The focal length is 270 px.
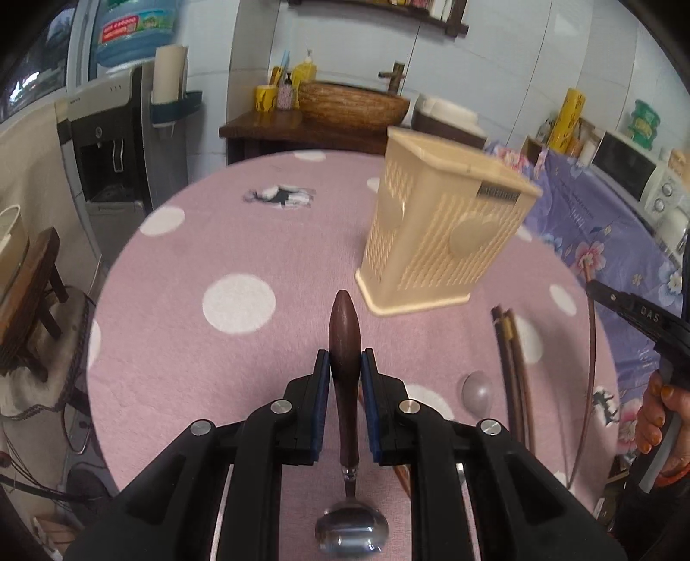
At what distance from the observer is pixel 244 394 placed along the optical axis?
0.176m

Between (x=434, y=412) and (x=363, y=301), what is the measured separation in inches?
7.39

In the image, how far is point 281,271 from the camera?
268 mm

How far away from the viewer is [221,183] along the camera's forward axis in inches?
14.76

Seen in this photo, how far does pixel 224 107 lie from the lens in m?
0.631

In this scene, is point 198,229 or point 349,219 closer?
point 198,229

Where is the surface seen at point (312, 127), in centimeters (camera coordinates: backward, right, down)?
(-69.7, -10.2, -49.7)

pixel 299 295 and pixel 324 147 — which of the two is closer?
pixel 299 295

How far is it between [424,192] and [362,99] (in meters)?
0.658

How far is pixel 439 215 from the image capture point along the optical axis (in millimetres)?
170

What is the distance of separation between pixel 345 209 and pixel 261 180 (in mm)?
155

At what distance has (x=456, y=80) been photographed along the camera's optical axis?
2.676 ft

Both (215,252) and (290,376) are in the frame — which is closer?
(290,376)

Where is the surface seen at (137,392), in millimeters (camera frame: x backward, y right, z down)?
(-150, -166, 82)

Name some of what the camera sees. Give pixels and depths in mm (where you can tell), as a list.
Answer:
- pink dotted tablecloth (181, 302): 216 mm
- metal spoon (344, 341): 118 mm
- woven basket (352, 104): 622 mm
- cream perforated utensil holder (436, 233): 187 mm
- wooden stool (30, 294)
- water dispenser (108, 143)

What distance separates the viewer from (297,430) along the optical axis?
0.072 metres

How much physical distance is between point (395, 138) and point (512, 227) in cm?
13.5

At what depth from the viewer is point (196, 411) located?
157 mm
